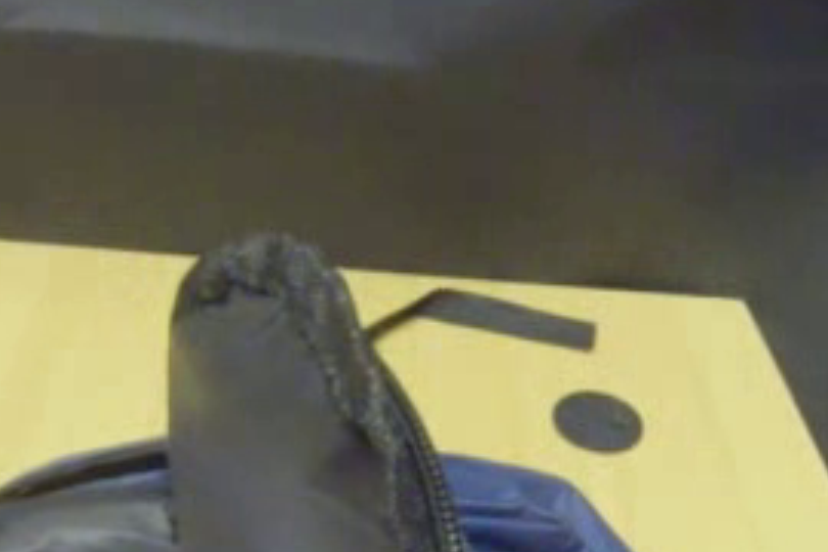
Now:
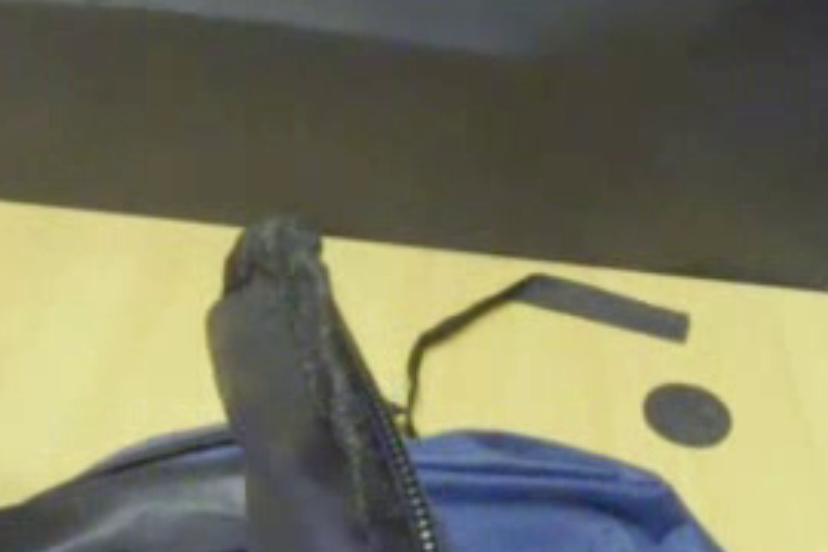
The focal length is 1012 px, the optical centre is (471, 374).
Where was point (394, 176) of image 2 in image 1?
[296, 193]
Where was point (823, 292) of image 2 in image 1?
[728, 297]
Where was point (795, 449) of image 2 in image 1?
[709, 453]
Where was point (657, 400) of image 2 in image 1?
[567, 409]
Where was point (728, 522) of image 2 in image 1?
[644, 528]
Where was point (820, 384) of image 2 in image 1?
[730, 388]
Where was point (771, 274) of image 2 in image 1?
[675, 281]
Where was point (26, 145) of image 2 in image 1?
out of view
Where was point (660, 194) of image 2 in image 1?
[560, 204]
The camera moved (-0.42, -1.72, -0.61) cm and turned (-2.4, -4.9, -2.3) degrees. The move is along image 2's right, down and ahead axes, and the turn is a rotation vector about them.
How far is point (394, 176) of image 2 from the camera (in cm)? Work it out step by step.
Match in image 1: (296, 193)
Lens distortion: too large to triangulate
Depth ≈ 68.5 cm
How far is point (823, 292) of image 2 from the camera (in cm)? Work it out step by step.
Match in image 1: (728, 297)
Lens distortion: too large to triangulate
Depth ≈ 72.6 cm
